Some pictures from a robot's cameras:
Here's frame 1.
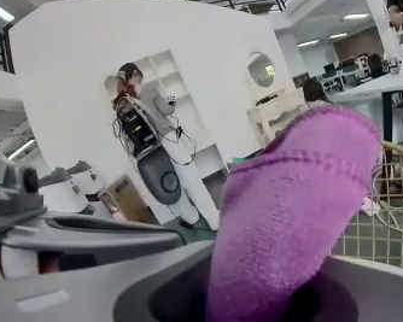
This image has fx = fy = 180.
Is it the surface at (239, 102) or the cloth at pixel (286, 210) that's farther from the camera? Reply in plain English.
Between the surface at (239, 102) and the cloth at pixel (286, 210), the greater distance from the camera belongs to the surface at (239, 102).
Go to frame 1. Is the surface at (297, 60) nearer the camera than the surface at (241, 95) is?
No.
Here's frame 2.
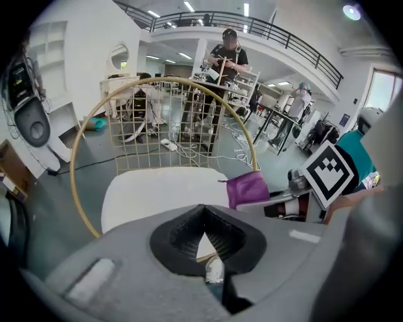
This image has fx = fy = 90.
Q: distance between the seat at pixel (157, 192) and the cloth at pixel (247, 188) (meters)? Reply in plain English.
A straight line from the seat at pixel (157, 192) to the cloth at pixel (247, 188) would be 0.25 m long.
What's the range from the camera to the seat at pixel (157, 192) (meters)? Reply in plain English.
Along the camera's viewing axis, the seat at pixel (157, 192) is 0.27 m out.
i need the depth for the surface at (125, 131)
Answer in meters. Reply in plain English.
The depth of the surface at (125, 131) is 1.06 m.
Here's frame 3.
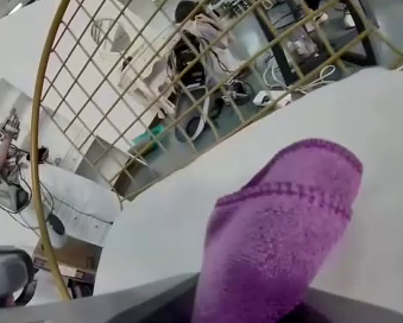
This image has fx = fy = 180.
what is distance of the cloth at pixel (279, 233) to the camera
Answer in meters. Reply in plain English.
The cloth at pixel (279, 233) appears at a camera distance of 0.06 m.
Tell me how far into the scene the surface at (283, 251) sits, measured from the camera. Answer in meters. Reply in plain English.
Relative to the camera, the surface at (283, 251) sits at a depth of 0.06 m.
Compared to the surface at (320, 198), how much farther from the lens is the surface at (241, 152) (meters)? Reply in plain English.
From the viewpoint, the surface at (241, 152) is farther than the surface at (320, 198) by approximately 0.12 m.
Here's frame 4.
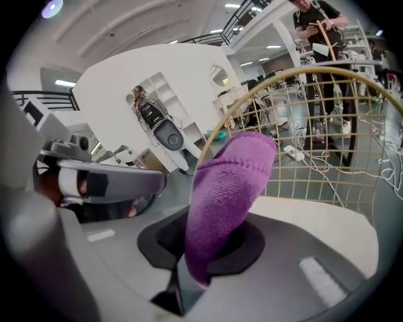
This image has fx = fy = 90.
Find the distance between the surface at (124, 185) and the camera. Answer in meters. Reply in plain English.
The camera's distance to the surface at (124, 185) comes out to 0.07 m.
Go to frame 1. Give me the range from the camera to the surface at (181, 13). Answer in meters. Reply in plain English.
The surface at (181, 13) lies at roughly 2.13 m from the camera.
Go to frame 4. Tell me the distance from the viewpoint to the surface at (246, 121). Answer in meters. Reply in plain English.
From the lens, the surface at (246, 121) is about 1.32 m away.
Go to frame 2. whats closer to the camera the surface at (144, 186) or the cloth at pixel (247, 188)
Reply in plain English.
Comparing the surface at (144, 186) with the cloth at pixel (247, 188), the nearer to the camera is the cloth at pixel (247, 188).
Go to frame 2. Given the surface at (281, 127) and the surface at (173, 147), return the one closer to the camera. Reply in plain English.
Between the surface at (281, 127) and the surface at (173, 147), the one closer to the camera is the surface at (173, 147).
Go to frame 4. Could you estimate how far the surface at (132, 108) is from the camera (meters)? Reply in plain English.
The surface at (132, 108) appears at a camera distance of 1.54 m.
